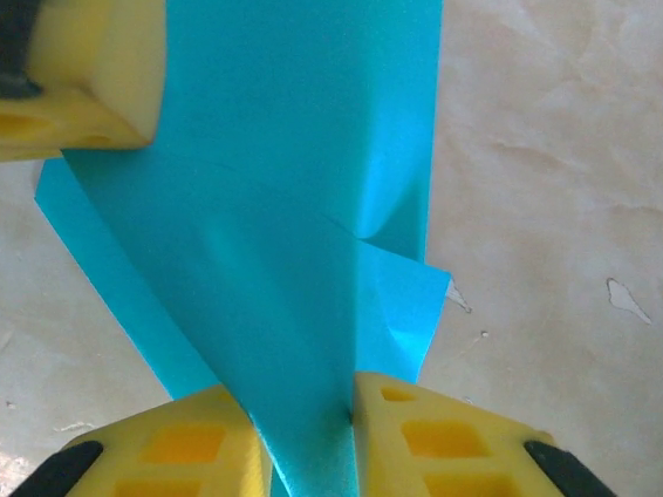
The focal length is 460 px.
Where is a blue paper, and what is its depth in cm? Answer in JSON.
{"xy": [257, 232], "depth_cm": 10.1}
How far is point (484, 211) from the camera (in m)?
0.129
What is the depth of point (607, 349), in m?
0.126
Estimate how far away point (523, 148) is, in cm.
13.4
